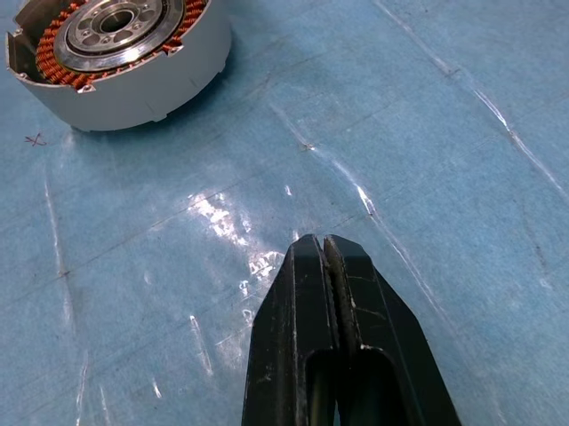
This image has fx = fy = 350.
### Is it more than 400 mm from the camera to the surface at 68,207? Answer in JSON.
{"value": false}

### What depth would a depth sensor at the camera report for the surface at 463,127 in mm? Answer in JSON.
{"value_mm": 139}

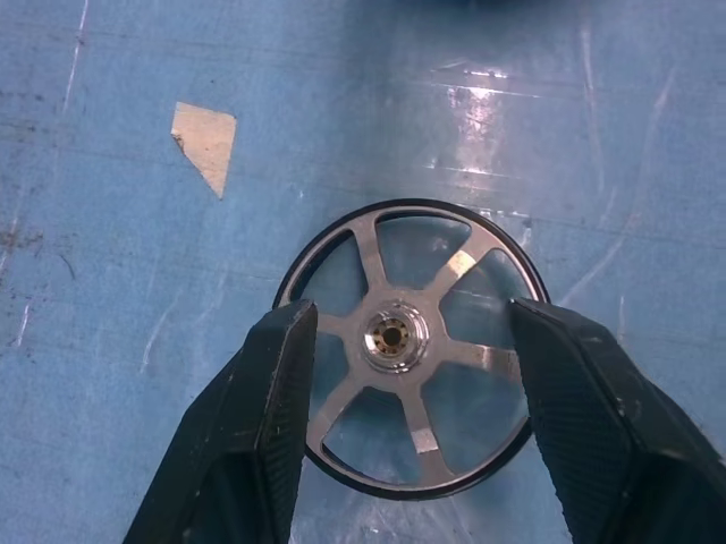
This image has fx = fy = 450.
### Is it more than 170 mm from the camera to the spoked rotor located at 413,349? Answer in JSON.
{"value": false}

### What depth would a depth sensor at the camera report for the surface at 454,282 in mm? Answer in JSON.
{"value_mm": 133}

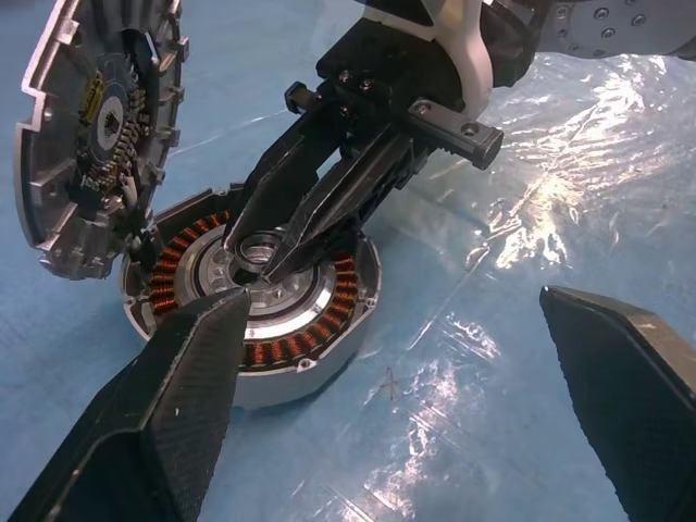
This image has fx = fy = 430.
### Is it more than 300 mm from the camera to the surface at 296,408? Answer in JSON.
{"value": false}

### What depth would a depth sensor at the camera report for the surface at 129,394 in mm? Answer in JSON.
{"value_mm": 62}

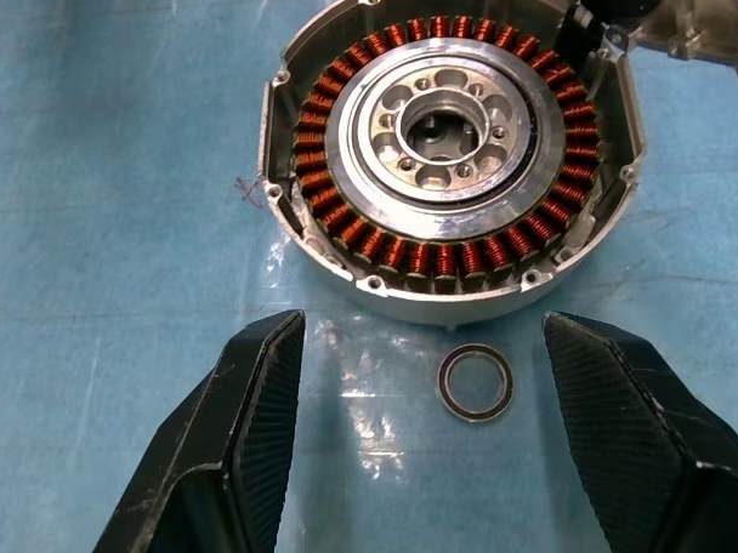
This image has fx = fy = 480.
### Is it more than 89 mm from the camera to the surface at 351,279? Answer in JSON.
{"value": true}

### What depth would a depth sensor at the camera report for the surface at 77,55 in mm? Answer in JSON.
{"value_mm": 184}

